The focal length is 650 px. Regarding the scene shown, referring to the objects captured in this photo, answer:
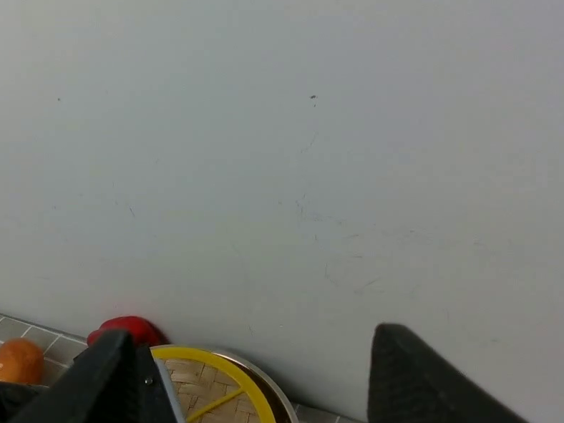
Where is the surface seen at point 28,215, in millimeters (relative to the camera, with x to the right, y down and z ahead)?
(-298, 5, 747)

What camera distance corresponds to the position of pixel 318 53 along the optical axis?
51.5 cm

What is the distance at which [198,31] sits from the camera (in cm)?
53.6

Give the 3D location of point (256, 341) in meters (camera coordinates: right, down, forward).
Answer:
(-0.029, 0.149, 0.745)

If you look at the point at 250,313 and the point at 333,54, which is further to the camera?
the point at 250,313

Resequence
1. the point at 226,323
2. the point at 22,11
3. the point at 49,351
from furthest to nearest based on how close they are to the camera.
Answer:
the point at 49,351 > the point at 226,323 > the point at 22,11

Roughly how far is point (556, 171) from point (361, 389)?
1.110 feet

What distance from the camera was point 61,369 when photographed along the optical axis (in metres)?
0.816

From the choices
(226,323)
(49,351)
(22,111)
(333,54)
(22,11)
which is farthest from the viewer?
(49,351)

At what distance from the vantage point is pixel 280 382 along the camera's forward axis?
2.539ft

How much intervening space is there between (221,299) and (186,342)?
103 millimetres

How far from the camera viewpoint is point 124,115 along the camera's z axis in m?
0.613

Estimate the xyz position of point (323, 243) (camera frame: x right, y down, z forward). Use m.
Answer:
(0.040, 0.031, 0.628)

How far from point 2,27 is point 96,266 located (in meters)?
0.294

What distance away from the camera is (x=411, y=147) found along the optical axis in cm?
53.8

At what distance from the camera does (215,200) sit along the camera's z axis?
2.098ft

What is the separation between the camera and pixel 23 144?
681 mm

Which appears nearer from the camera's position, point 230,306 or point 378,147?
point 378,147

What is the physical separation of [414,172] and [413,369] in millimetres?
465

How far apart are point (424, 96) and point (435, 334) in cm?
25.4

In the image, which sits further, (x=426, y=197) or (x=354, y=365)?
(x=354, y=365)

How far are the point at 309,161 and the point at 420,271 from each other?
0.480 ft

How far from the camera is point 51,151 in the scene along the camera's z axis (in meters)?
0.673
